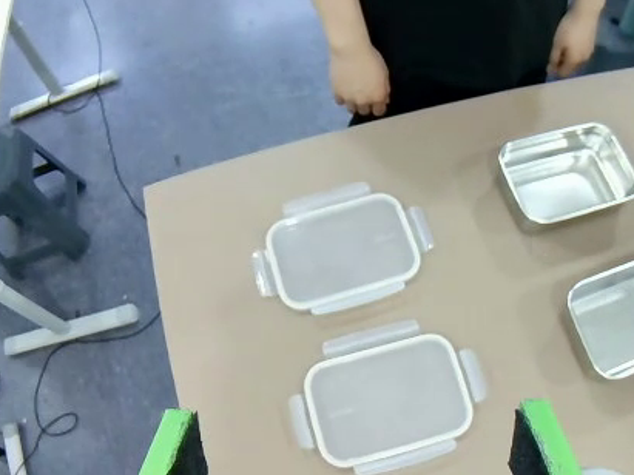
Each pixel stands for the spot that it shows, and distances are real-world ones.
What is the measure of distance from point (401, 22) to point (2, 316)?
1652 millimetres

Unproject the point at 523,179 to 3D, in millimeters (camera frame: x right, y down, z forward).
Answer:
(291, -84, 753)

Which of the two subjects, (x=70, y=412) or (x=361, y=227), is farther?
(x=70, y=412)

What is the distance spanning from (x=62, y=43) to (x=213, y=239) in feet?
6.493

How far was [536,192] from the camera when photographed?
2.450 feet

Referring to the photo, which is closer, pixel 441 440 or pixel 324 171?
pixel 441 440

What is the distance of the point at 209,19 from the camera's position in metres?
2.176

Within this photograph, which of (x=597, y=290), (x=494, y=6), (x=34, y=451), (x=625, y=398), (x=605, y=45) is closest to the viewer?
(x=625, y=398)

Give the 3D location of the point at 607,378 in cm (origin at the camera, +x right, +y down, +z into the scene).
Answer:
(33.5, 16.2, 57.5)

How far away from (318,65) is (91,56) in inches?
38.69

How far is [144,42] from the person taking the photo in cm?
216.4

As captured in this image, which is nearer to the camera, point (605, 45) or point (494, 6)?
point (494, 6)

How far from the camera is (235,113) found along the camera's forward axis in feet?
6.409

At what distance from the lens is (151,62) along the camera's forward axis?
2.109 metres

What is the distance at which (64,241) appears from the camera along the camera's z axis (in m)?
1.688

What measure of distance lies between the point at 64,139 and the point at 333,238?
5.484 ft

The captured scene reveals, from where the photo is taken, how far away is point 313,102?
1.934 m

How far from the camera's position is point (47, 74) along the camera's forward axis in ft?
6.361

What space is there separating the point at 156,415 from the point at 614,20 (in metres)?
1.842

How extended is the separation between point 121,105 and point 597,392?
1933 mm

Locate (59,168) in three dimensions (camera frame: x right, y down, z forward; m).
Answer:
(-0.873, -0.237, 1.755)

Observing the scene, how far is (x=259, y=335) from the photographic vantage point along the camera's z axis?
27.33 inches

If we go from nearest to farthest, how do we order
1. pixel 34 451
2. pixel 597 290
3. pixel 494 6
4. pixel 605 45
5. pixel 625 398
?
pixel 625 398 < pixel 597 290 < pixel 494 6 < pixel 605 45 < pixel 34 451
